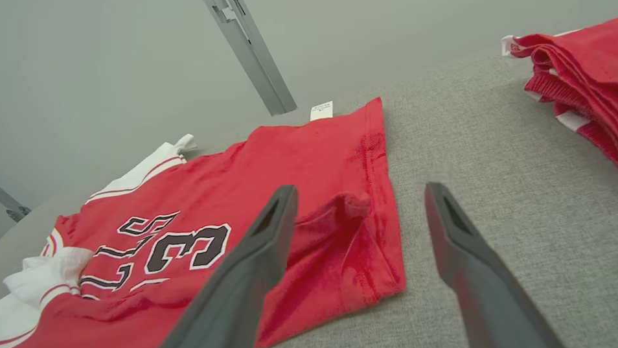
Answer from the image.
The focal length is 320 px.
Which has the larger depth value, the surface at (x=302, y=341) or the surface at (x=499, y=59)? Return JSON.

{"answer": "surface at (x=499, y=59)"}

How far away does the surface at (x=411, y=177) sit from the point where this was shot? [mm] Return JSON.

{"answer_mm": 242}

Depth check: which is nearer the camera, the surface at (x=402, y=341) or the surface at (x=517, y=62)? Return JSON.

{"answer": "surface at (x=402, y=341)"}

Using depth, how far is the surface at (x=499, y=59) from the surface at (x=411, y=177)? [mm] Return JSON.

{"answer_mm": 216}

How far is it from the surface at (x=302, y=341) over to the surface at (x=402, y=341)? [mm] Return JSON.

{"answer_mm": 59}

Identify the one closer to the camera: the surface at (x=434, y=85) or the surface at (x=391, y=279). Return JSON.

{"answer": "surface at (x=391, y=279)"}

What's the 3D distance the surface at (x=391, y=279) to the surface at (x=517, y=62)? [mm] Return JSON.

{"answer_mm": 284}

